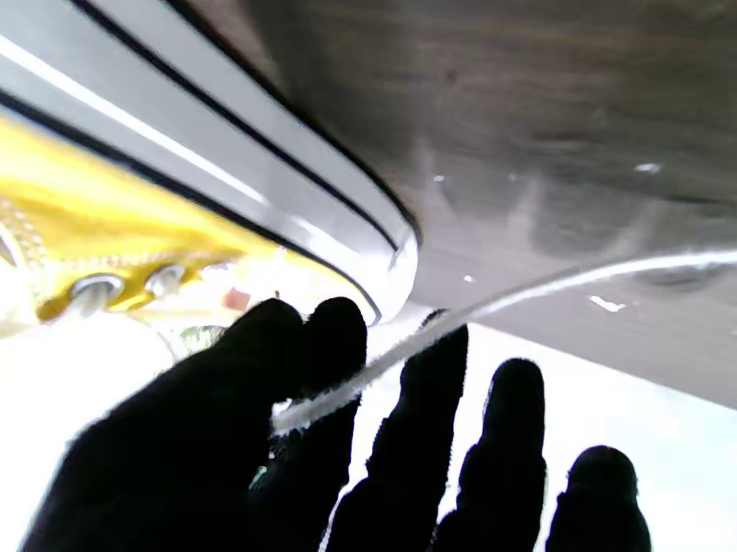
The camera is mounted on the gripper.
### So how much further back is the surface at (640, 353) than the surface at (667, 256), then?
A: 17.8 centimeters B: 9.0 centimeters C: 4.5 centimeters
A

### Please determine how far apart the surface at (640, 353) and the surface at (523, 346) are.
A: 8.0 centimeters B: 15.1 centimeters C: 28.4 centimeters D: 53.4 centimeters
B

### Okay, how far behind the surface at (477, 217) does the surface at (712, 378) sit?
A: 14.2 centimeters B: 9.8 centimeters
A

